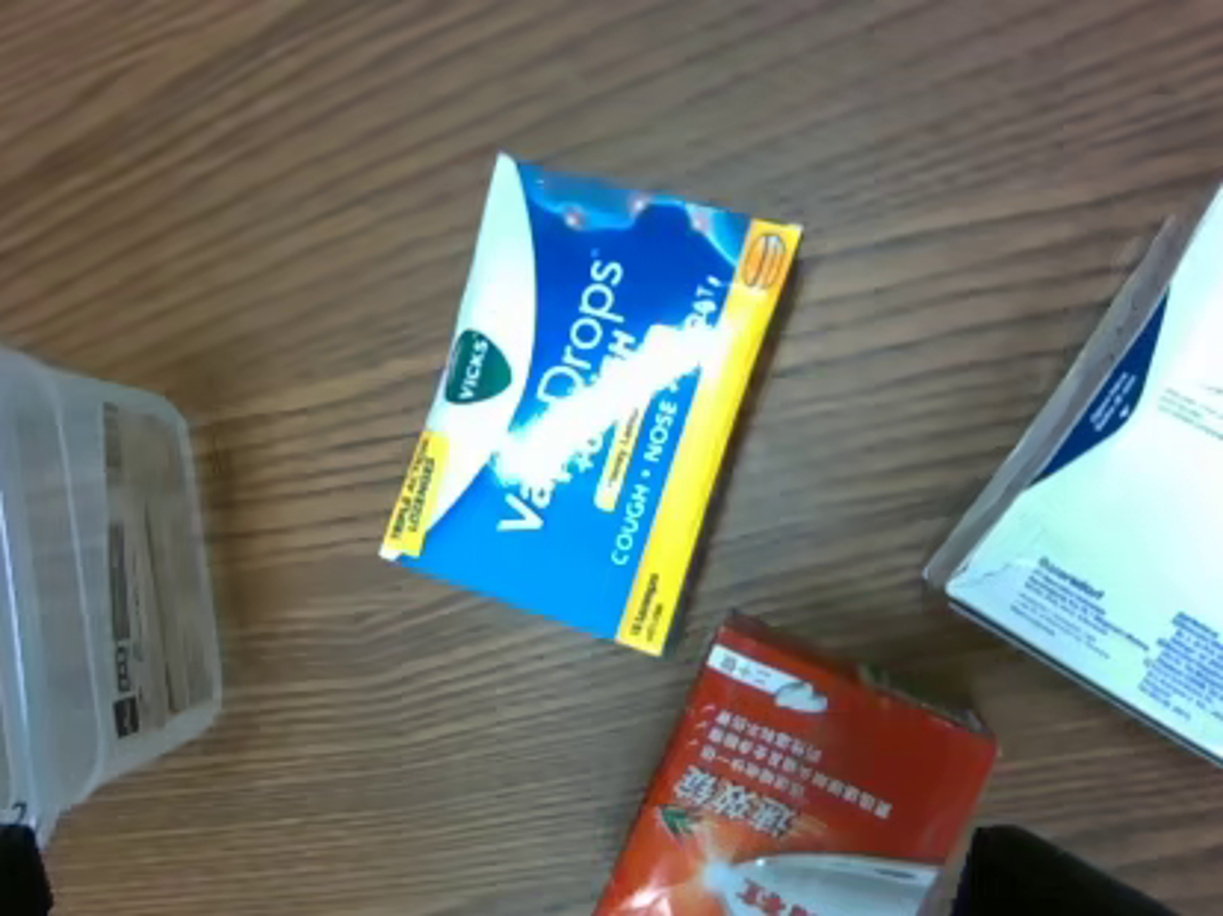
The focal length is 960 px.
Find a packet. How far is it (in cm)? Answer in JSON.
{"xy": [802, 822], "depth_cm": 23.5}
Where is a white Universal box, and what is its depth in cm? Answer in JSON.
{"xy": [1194, 545], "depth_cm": 20.4}
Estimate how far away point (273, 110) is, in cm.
30.2
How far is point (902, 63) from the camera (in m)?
0.25
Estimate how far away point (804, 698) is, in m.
0.23
